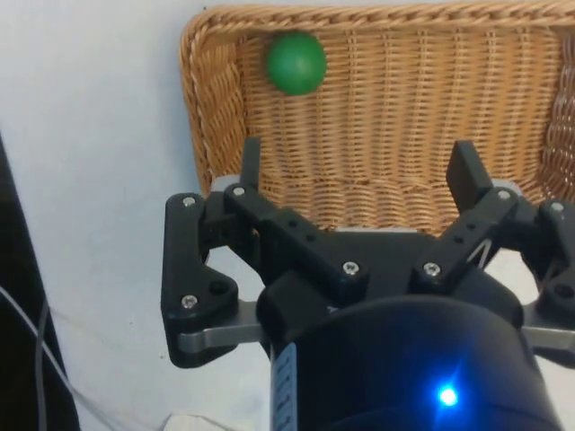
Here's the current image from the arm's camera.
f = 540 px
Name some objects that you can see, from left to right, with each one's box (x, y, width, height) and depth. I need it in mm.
wicker basket: [181, 2, 394, 231], 449 mm
green ball: [266, 31, 61, 64], 373 mm

